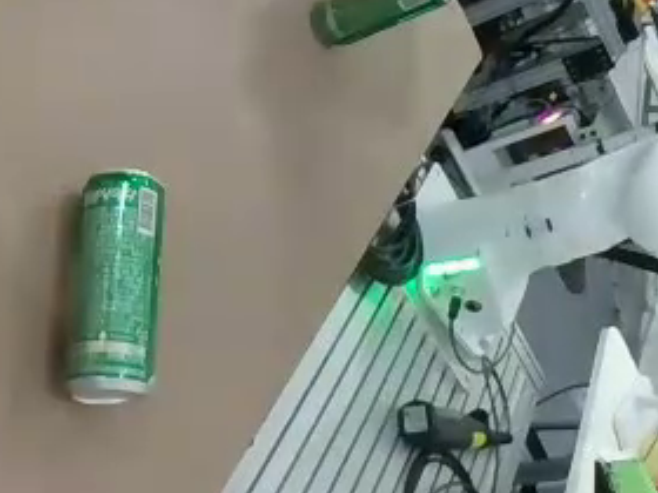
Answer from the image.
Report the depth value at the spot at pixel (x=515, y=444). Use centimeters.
approx. 122.4 centimeters

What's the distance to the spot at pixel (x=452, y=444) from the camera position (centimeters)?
approx. 103.4 centimeters

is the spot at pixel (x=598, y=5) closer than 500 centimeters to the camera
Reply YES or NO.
YES

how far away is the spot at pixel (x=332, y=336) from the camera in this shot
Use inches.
approx. 37.2 inches

